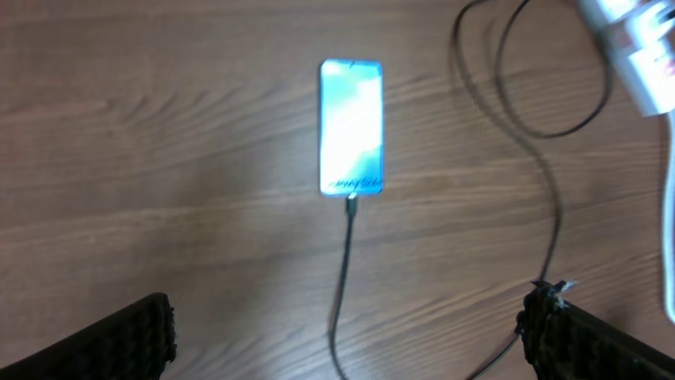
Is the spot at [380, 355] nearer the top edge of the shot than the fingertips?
no
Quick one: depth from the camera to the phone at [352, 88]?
41 cm
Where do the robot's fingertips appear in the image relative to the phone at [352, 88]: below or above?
below
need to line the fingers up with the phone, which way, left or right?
right
